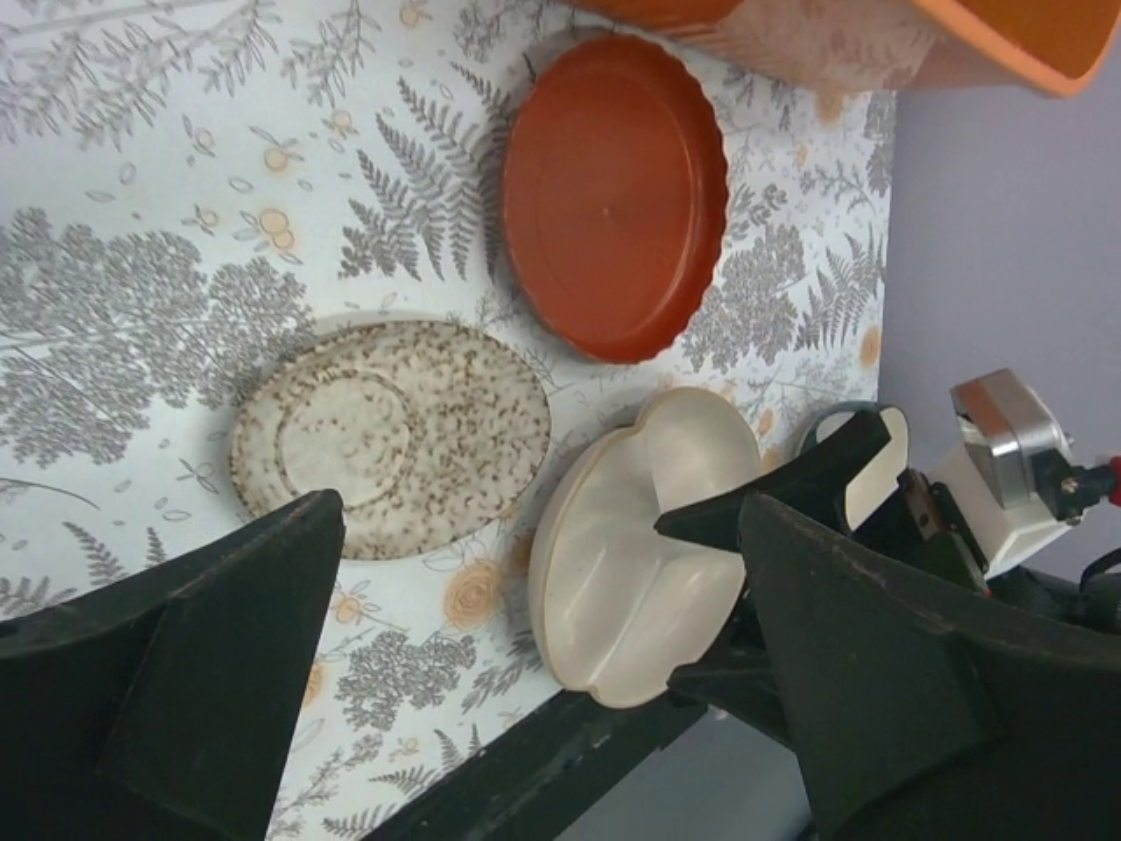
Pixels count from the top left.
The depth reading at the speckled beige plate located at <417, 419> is 0.333 meters.
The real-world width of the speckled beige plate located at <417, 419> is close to 0.114 meters.
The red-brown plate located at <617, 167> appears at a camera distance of 0.386 meters.
